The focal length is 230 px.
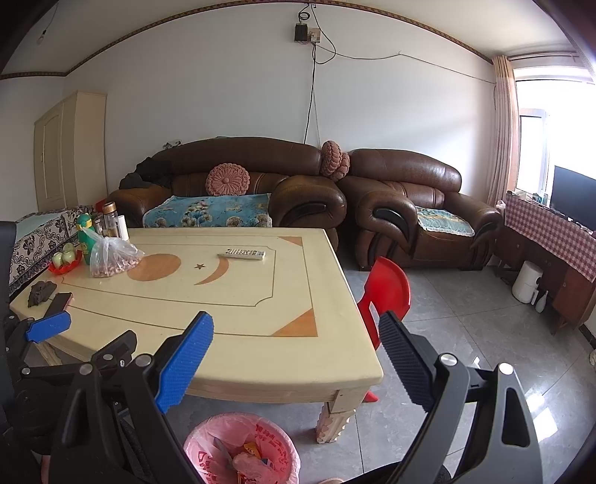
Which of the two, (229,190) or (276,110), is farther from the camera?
(276,110)

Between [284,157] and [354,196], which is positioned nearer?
[354,196]

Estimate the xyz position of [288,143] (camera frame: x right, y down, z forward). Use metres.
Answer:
(-0.061, -0.974, 1.908)

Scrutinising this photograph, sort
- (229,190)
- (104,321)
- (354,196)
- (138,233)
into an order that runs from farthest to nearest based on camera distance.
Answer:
(229,190), (354,196), (138,233), (104,321)

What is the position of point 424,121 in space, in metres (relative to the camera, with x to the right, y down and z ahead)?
(1.412, -1.415, 1.907)

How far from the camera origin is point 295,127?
6.533 feet

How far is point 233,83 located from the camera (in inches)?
69.73

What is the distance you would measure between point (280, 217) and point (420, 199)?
4.508 ft

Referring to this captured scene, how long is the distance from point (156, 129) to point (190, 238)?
1919 mm

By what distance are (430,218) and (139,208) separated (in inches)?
86.60

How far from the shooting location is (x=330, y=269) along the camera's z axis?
73.5 centimetres

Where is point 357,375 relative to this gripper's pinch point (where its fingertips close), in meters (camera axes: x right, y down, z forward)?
(0.115, 0.195, 0.242)

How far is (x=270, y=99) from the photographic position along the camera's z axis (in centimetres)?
186.4

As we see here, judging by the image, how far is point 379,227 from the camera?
4.834 ft

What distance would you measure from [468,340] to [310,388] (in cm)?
115.0

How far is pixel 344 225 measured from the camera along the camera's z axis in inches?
65.71

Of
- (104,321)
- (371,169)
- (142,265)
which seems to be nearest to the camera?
(104,321)

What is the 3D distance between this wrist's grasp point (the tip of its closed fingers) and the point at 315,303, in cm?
45.5

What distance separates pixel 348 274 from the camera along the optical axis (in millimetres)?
1591

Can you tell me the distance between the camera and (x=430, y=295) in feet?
4.50

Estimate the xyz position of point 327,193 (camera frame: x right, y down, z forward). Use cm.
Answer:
(20.1, -36.3, 138.5)

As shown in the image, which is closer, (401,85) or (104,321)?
(104,321)

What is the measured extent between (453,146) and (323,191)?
195.6 centimetres

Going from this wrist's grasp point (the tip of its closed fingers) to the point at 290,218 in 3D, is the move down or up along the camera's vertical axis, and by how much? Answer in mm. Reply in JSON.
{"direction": "up", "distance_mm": 244}

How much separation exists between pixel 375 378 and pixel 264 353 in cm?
22.2

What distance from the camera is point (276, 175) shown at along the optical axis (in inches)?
74.73

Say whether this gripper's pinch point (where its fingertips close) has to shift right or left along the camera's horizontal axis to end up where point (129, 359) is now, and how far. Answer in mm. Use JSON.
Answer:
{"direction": "left", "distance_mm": 113}
